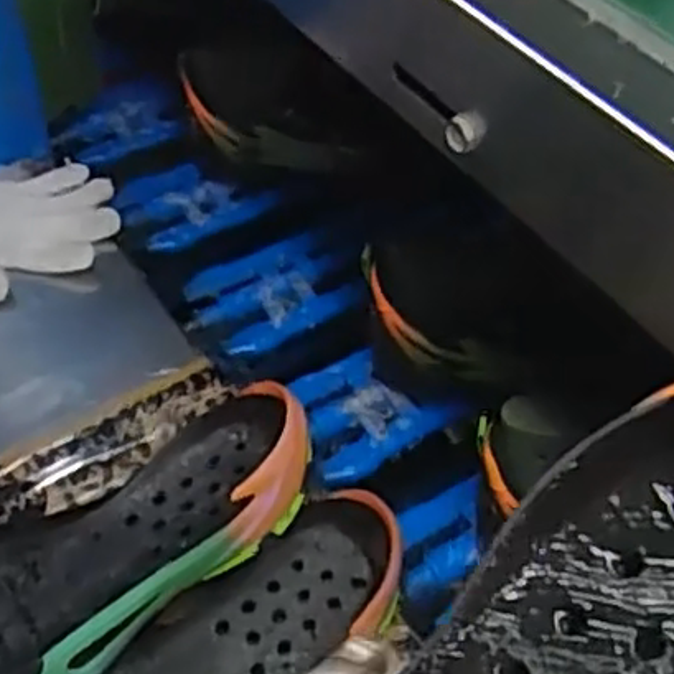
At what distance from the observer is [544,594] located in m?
0.254

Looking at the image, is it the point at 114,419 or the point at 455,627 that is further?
the point at 114,419

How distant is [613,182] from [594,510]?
0.379 metres

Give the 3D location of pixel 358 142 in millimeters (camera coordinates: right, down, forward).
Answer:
(18, -159, 830)

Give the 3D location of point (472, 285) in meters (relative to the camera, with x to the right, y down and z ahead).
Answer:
(0.092, -0.035, 0.697)

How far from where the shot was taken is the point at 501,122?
578mm

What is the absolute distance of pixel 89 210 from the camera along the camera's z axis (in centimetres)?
85.0

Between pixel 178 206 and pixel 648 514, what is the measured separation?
0.706 m

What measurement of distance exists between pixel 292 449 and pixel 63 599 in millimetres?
148

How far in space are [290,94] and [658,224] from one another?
0.334 m

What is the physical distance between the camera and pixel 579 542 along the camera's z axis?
0.840 feet

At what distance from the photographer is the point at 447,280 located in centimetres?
70.2

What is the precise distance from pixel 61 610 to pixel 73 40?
0.564 meters

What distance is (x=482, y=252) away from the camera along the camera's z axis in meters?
0.686

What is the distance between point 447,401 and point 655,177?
25.8cm

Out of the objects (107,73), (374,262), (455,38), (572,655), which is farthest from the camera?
(107,73)

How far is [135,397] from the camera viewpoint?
0.744 m

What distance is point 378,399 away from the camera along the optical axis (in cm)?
77.1

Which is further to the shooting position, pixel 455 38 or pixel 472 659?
pixel 455 38

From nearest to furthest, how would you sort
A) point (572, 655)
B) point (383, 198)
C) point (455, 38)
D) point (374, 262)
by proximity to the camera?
point (572, 655)
point (455, 38)
point (374, 262)
point (383, 198)

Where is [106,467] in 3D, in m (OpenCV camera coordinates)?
(-0.153, 0.086, 0.703)

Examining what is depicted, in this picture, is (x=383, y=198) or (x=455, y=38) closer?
(x=455, y=38)

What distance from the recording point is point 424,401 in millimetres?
780
